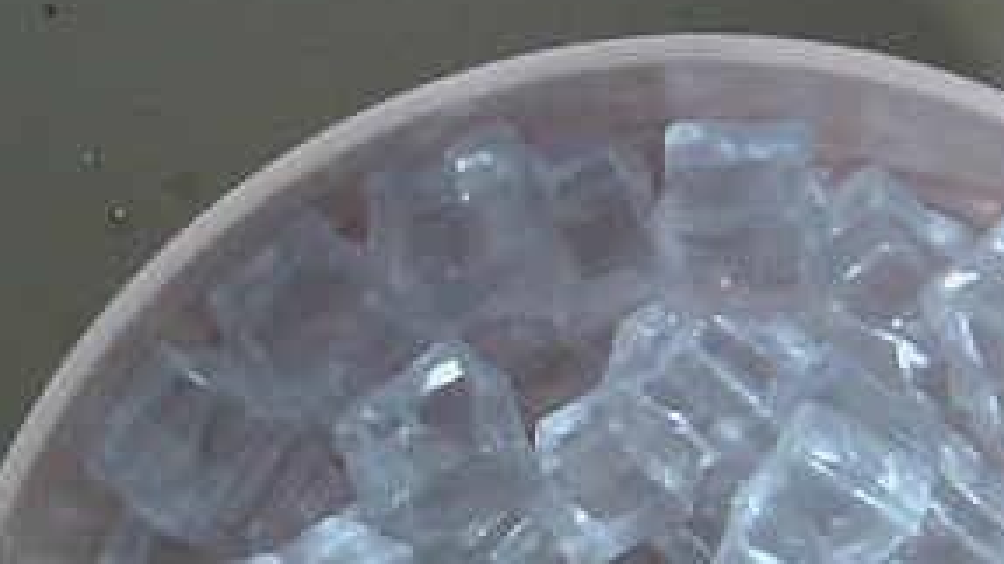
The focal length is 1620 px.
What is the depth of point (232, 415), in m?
0.232
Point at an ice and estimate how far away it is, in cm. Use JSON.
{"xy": [834, 502], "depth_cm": 23.9}
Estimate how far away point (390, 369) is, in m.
0.242
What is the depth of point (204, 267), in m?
0.214
